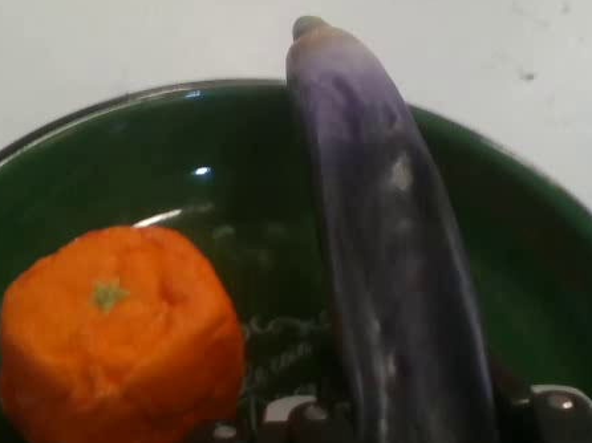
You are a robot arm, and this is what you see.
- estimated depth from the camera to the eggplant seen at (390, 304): 16.3 centimeters
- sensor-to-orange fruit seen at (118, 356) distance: 18.2 centimeters
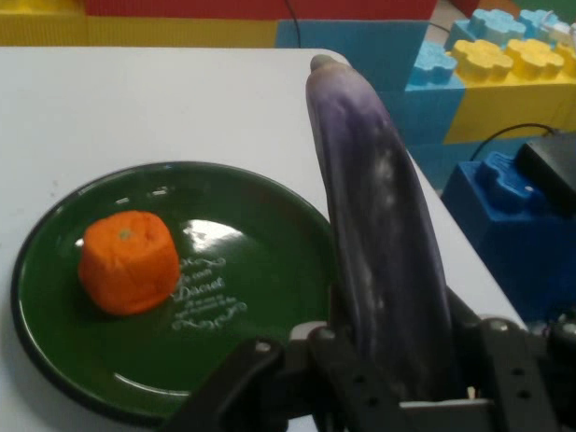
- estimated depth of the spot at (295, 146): 54.8 centimeters
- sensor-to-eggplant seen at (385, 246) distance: 16.0 centimeters
